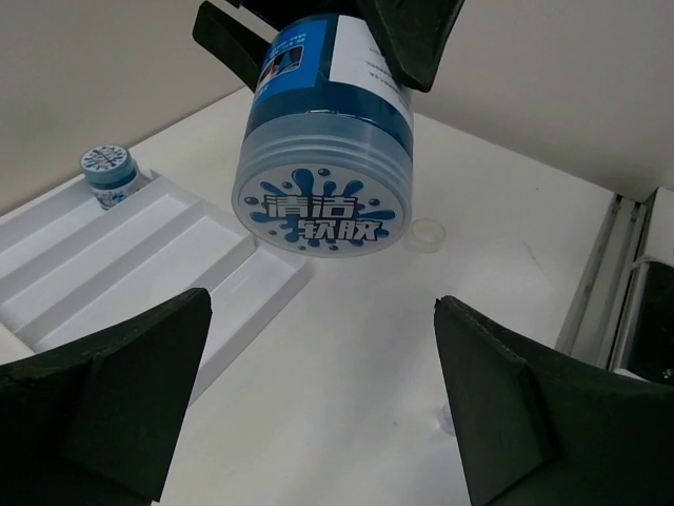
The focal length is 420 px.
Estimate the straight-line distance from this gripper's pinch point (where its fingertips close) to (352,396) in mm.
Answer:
307

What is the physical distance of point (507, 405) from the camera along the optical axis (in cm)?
8.8

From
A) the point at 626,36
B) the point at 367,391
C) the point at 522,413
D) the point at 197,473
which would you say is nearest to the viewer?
the point at 522,413

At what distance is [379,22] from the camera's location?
0.145 meters

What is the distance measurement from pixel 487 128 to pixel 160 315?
803 mm

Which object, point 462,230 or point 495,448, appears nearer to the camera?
point 495,448

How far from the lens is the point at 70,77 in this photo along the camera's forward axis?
0.561 m

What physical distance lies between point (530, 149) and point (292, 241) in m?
0.739

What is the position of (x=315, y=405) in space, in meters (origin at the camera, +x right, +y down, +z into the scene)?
(-0.022, 0.151, 0.420)

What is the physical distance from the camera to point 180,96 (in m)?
0.728

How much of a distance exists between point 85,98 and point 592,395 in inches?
28.11

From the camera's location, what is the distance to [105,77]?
1.973ft

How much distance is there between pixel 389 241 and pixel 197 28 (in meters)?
0.161

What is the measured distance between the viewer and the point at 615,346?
49.4 cm

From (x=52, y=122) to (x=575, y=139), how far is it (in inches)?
32.49

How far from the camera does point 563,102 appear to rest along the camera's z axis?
689 mm

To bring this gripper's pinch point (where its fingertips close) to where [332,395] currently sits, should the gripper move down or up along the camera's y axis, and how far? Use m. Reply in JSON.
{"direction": "down", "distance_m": 0.127}

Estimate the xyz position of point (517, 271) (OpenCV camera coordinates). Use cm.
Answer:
(24.3, 2.0, 55.5)

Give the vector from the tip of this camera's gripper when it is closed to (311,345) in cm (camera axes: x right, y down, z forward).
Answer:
(-2.3, 8.2, 31.5)

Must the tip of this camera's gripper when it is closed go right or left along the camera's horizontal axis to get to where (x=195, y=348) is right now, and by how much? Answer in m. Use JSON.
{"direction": "left", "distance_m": 0.041}

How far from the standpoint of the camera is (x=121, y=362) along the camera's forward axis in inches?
3.56

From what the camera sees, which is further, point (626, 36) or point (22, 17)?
point (626, 36)

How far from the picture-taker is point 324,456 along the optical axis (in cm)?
38.8

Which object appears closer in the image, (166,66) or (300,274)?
(300,274)

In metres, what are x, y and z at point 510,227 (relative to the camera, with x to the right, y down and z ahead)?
(0.256, -0.044, 0.609)

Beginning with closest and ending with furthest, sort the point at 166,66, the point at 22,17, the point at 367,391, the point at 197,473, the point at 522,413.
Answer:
the point at 522,413
the point at 197,473
the point at 367,391
the point at 22,17
the point at 166,66

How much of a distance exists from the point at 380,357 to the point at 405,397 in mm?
51
